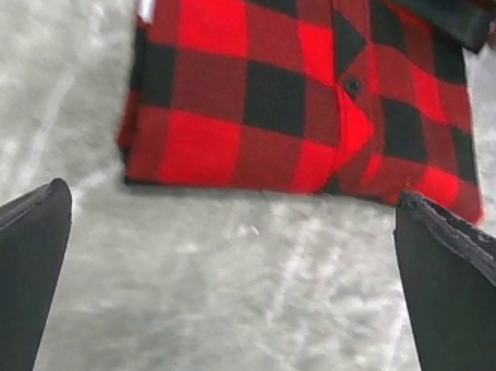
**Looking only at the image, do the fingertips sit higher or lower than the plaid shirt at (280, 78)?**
Lower

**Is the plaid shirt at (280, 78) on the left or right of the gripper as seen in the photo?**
Right

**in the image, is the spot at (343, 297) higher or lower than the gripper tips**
Lower

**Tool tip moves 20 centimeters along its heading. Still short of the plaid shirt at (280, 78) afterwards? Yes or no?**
No

